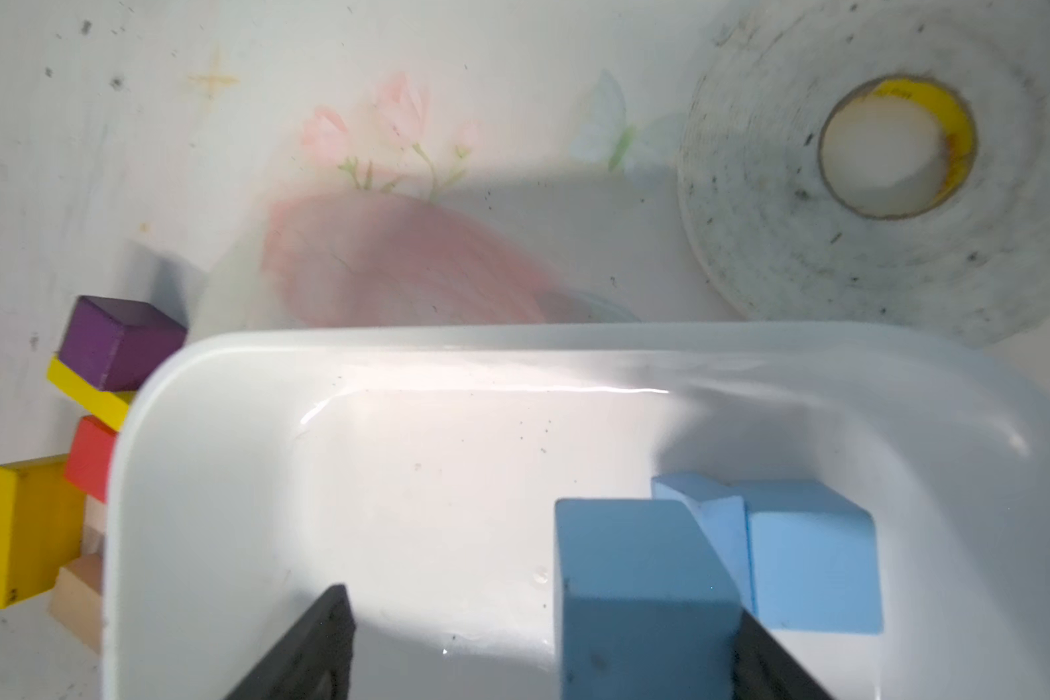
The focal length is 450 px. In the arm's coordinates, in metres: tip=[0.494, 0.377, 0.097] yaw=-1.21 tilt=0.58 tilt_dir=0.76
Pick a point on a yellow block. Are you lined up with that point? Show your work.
Yellow block: pixel (39, 503)
Going straight down, the gripper lands at: (562, 509)
Offset right in the image: about -0.239 m
Offset up in the image: about -0.010 m
Image right, in the arm's axes = (cos(yaw), sin(yaw)) = (cos(-1.21), sin(-1.21)) = (0.353, -0.936)
Image up, in the arm's axes = (-sin(yaw), cos(yaw)) = (0.936, 0.353)
Move = offset right * image right + offset up * image up = -0.239 * (0.353, -0.936) + (-0.010) * (0.936, 0.353) = (-0.094, 0.220) m
Goal = tip + move = (0.494, 0.377) + (-0.094, 0.220) = (0.400, 0.597) m
Distance to move = sqrt((-0.094)^2 + 0.220^2) = 0.239 m
Lined up (within 0.02 m)? 0.239 >= 0.02, so no
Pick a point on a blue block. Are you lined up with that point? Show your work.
Blue block: pixel (645, 588)
Going straight down, the gripper lands at: (562, 509)
Offset right in the image: about 0.025 m
Offset up in the image: about 0.013 m (measured parallel to the ground, though from here the point appears below the landing spot)
Image right, in the arm's axes = (cos(yaw), sin(yaw)) = (cos(-1.21), sin(-1.21)) = (0.353, -0.936)
Image up, in the arm's axes = (-sin(yaw), cos(yaw)) = (0.936, 0.353)
Move = offset right * image right + offset up * image up = 0.025 * (0.353, -0.936) + 0.013 * (0.936, 0.353) = (0.021, -0.019) m
Goal = tip + move = (0.494, 0.377) + (0.021, -0.019) = (0.515, 0.358) m
Distance to move = sqrt(0.021^2 + (-0.019)^2) = 0.028 m
Lined up (within 0.02 m)? 0.028 >= 0.02, so no
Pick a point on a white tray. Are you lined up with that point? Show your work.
White tray: pixel (375, 461)
Going straight down, the gripper lands at: (562, 509)
Offset right in the image: about -0.076 m
Offset up in the image: about 0.013 m
Image right, in the arm's axes = (cos(yaw), sin(yaw)) = (cos(-1.21), sin(-1.21)) = (0.353, -0.936)
Image up, in the arm's axes = (-sin(yaw), cos(yaw)) = (0.936, 0.353)
Move = offset right * image right + offset up * image up = -0.076 * (0.353, -0.936) + 0.013 * (0.936, 0.353) = (-0.015, 0.076) m
Goal = tip + move = (0.494, 0.377) + (-0.015, 0.076) = (0.479, 0.453) m
Distance to move = sqrt((-0.015)^2 + 0.076^2) = 0.077 m
Lined up (within 0.02 m)? 0.077 >= 0.02, so no
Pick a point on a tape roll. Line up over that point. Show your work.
Tape roll: pixel (967, 14)
Going straight down, the gripper lands at: (562, 509)
Offset right in the image: about 0.125 m
Offset up in the image: about 0.150 m
Image right, in the arm's axes = (cos(yaw), sin(yaw)) = (cos(-1.21), sin(-1.21)) = (0.353, -0.936)
Image up, in the arm's axes = (-sin(yaw), cos(yaw)) = (0.936, 0.353)
Move = offset right * image right + offset up * image up = 0.125 * (0.353, -0.936) + 0.150 * (0.936, 0.353) = (0.185, -0.064) m
Goal = tip + move = (0.494, 0.377) + (0.185, -0.064) = (0.679, 0.313) m
Distance to move = sqrt(0.185^2 + (-0.064)^2) = 0.196 m
Lined up already (within 0.02 m)? 0.196 >= 0.02, so no
